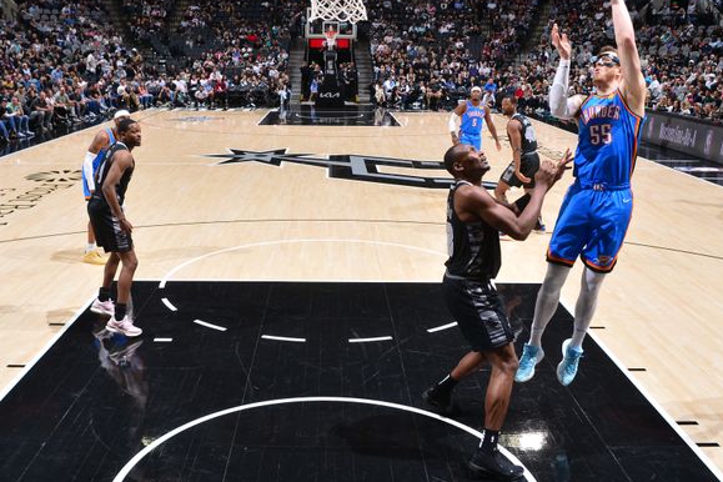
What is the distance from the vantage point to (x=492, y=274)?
160 inches

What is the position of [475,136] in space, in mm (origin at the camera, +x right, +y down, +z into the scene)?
(1613, -1485, 10365)

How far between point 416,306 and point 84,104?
18.1m

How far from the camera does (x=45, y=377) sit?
517cm

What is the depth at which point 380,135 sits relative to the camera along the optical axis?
1917 centimetres

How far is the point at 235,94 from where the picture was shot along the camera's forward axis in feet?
89.9

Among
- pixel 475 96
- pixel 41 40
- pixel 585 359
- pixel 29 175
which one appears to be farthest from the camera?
pixel 41 40

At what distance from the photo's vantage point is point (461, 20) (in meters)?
34.1

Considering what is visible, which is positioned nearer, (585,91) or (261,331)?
(261,331)

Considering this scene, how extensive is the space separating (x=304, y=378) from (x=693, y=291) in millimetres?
4366

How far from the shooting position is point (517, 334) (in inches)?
241

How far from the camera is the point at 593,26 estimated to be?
103 ft

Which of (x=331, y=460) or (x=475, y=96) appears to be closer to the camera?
(x=331, y=460)

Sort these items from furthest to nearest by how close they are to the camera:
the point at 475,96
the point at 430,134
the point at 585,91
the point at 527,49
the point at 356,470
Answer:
the point at 527,49 > the point at 585,91 > the point at 430,134 > the point at 475,96 > the point at 356,470

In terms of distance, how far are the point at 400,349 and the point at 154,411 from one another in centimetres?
198

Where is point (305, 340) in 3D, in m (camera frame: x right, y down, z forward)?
(-0.46, 0.80, 5.92)

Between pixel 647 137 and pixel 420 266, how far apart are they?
13.4 m

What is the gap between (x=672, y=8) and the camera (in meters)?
31.7

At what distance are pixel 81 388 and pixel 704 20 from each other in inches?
1180

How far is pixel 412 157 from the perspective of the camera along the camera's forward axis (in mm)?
15579

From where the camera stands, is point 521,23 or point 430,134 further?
point 521,23

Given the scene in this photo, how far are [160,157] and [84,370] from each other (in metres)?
10.5

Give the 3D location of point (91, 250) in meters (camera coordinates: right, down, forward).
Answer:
(-3.05, 0.10, 8.15)
